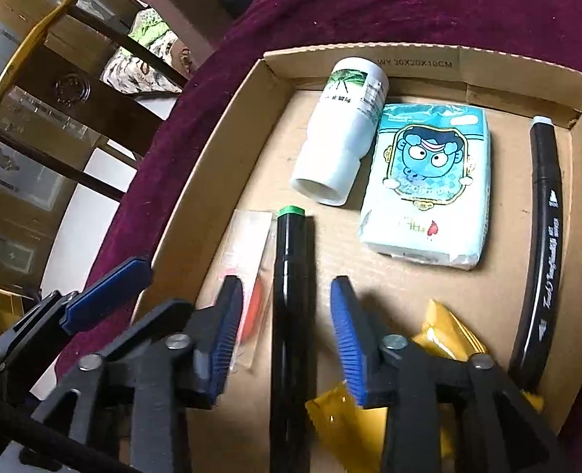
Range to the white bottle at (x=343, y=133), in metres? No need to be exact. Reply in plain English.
The z-distance from the camera to the white bottle at (x=343, y=133) is 0.13 metres.

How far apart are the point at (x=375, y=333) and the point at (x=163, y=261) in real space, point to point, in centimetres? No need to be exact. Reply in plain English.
From the point at (x=375, y=333) to the point at (x=163, y=261) it is 12 centimetres.

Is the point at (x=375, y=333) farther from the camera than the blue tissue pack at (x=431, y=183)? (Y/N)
N

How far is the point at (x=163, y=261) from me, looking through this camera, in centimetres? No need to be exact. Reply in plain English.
The distance between the lens and the point at (x=163, y=261) is 16 centimetres.

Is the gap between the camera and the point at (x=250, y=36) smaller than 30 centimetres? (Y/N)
Y

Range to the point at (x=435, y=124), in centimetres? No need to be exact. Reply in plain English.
The z-distance from the camera to the point at (x=435, y=124) is 12 centimetres.

